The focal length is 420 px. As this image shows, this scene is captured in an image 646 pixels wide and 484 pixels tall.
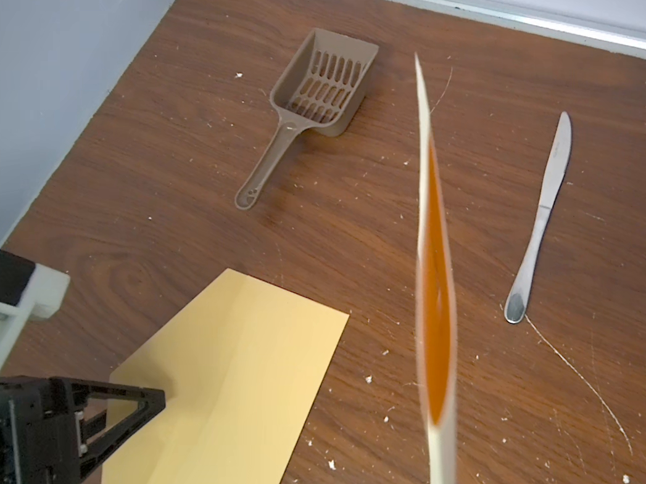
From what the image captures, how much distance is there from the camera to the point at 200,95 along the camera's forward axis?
2.001ft

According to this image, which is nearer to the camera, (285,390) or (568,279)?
(568,279)

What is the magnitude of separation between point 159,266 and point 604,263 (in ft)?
1.467

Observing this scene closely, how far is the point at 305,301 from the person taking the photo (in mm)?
409

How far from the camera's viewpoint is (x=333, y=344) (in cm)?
37.7

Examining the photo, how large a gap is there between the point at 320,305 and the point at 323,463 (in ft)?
0.430

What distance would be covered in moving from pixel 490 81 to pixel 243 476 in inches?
17.13

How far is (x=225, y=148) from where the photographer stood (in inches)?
21.68

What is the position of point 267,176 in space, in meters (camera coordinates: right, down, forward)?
(-0.053, -0.064, 0.484)

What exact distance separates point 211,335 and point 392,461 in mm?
209

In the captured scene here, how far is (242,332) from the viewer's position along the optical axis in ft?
1.372

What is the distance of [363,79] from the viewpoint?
0.471m

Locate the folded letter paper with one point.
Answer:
(437, 323)

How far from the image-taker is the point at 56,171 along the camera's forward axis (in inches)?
24.63

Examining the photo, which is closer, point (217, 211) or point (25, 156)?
point (217, 211)

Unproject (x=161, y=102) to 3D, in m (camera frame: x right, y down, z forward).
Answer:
(-0.199, -0.166, 0.628)

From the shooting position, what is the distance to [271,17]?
62.9cm

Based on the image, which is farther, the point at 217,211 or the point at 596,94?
the point at 217,211
